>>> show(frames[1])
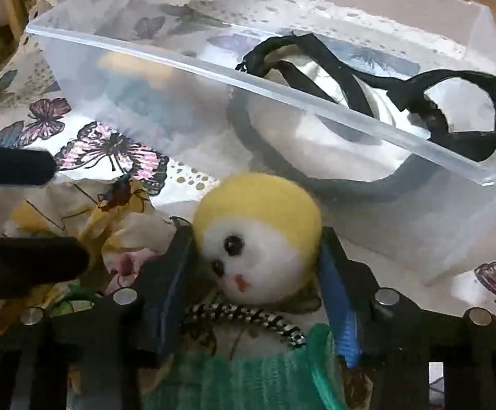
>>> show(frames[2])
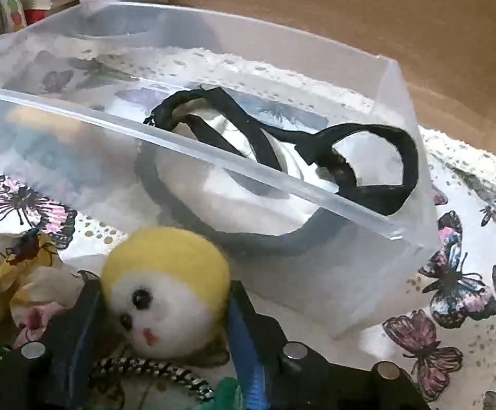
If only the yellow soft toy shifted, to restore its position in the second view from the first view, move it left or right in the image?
Left.

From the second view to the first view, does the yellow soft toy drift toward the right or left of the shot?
Right.

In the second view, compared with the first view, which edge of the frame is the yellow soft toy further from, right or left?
Right.

